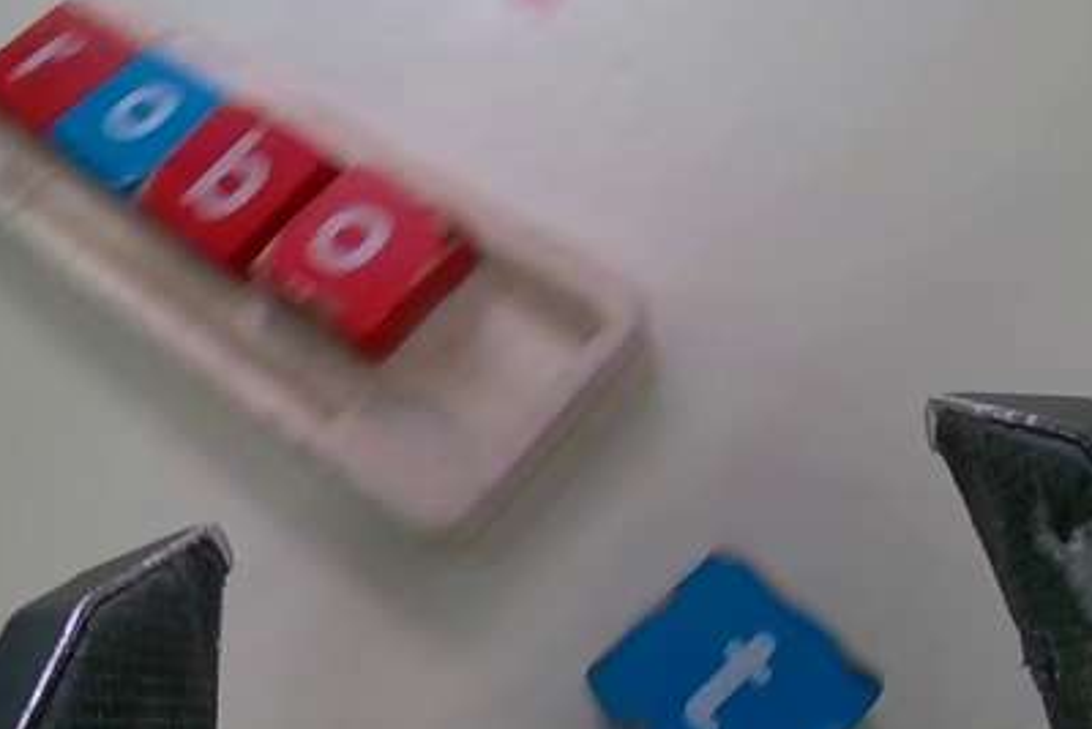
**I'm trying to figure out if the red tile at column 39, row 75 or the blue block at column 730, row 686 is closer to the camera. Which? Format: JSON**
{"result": "blue block"}

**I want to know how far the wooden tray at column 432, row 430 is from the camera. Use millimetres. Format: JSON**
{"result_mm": 189}

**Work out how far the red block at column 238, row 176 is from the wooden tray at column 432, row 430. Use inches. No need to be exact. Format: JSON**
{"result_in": 3}

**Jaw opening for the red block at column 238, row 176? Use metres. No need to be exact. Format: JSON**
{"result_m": 0.03}

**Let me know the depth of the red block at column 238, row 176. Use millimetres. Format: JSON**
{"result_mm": 213}

